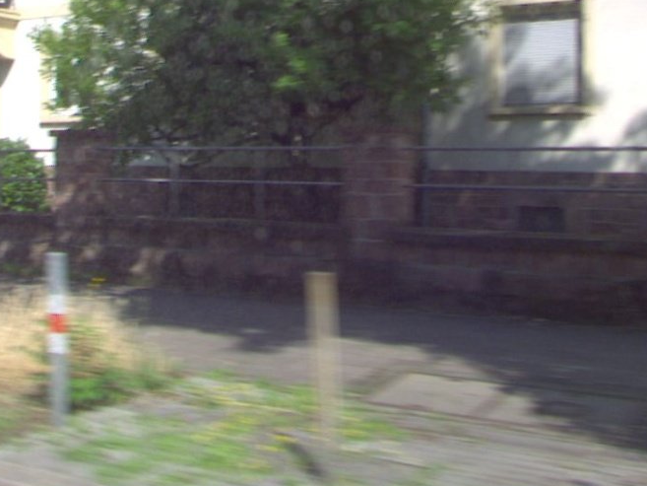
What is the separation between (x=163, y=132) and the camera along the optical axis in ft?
49.2

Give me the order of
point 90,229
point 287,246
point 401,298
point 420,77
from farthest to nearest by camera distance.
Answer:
1. point 420,77
2. point 90,229
3. point 287,246
4. point 401,298

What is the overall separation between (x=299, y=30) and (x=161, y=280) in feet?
11.1

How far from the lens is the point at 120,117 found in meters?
13.1

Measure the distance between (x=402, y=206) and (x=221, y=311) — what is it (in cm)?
189

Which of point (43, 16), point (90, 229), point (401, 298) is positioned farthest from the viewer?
point (43, 16)

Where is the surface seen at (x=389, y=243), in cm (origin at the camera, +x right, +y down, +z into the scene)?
(58, 0, 892)

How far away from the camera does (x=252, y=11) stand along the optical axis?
11102 mm

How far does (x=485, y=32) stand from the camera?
569 inches

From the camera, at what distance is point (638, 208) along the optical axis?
45.1ft

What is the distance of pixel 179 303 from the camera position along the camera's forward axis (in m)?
9.08

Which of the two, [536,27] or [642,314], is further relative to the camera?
[536,27]

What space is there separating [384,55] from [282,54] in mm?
1500

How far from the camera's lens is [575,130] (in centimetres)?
1404

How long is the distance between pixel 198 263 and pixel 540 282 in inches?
135

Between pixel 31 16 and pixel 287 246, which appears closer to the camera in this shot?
pixel 287 246

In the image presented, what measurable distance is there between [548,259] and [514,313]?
1.68 ft

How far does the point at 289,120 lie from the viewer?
1608 cm

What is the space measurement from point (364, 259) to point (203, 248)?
1771mm

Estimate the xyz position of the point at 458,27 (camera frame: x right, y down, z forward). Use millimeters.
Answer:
(1728, -2680, 12493)

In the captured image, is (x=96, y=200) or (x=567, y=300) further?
(x=96, y=200)

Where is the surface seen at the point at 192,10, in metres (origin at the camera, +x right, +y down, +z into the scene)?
(-1.65, -2.81, 11.90)

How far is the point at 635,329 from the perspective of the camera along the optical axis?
26.0 ft
